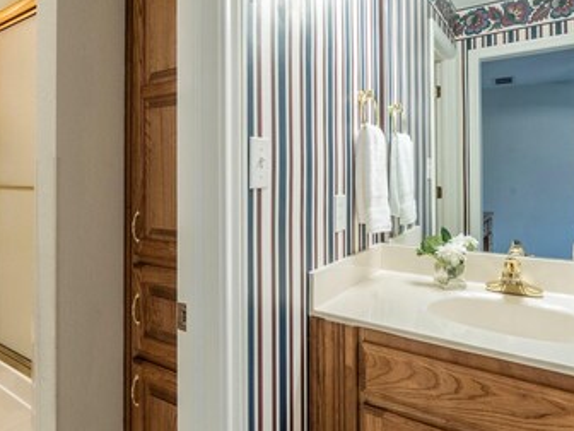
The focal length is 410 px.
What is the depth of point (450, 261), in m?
1.375
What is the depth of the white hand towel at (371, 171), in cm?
136.5
